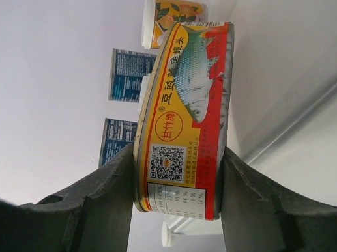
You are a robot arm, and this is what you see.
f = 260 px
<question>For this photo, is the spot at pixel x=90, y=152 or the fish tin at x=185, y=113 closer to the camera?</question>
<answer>The fish tin at x=185, y=113.</answer>
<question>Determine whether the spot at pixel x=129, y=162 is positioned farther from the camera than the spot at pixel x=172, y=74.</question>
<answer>No.</answer>
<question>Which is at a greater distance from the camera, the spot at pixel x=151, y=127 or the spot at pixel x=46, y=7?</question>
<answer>The spot at pixel x=46, y=7.</answer>
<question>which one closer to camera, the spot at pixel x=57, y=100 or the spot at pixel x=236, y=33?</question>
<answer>The spot at pixel x=236, y=33.</answer>
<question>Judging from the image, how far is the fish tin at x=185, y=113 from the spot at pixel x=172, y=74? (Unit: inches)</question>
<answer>Approx. 1.1 in.</answer>
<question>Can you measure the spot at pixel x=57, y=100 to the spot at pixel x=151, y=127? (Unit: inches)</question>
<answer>Approx. 17.9 in.</answer>
